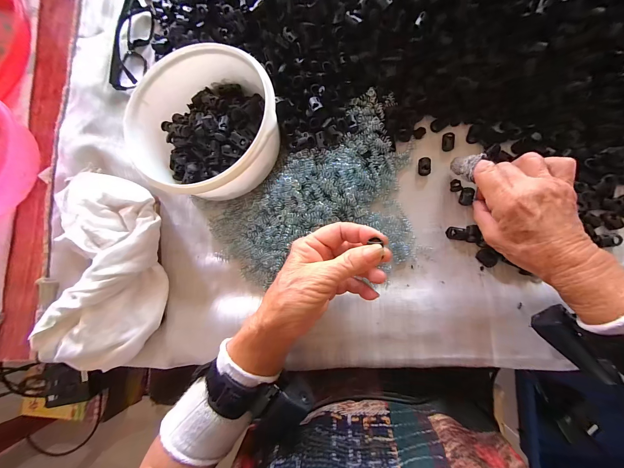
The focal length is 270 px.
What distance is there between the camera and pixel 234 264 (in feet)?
1.086

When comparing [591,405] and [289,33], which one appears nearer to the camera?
[289,33]

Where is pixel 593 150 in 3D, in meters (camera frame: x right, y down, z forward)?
(0.301, -0.089, 0.285)

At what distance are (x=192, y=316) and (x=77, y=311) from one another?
0.377 ft

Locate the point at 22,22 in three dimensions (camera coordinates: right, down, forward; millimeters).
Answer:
(-437, -321, 403)

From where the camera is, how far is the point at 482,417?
380 mm

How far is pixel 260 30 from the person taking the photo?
11.86 inches

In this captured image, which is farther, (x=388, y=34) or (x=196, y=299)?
(x=196, y=299)

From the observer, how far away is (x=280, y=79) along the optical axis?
29.8 cm

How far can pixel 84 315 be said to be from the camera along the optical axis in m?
0.290

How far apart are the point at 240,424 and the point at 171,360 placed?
0.434 feet

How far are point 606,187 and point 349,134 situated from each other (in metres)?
0.279

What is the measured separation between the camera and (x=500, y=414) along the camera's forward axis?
45.8cm

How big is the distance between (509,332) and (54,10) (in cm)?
78.8

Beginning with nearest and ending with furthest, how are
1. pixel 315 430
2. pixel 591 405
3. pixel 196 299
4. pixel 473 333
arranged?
pixel 315 430 → pixel 473 333 → pixel 196 299 → pixel 591 405

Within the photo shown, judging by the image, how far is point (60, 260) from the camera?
375 millimetres

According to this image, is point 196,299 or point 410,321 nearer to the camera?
point 410,321

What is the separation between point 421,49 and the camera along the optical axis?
283 millimetres

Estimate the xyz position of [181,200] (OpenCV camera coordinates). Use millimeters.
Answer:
(-170, -43, 347)

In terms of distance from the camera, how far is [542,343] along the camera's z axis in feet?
0.919

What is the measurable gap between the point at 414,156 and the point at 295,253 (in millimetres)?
198

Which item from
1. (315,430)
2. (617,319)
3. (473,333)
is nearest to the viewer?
(617,319)

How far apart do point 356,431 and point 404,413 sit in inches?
2.23
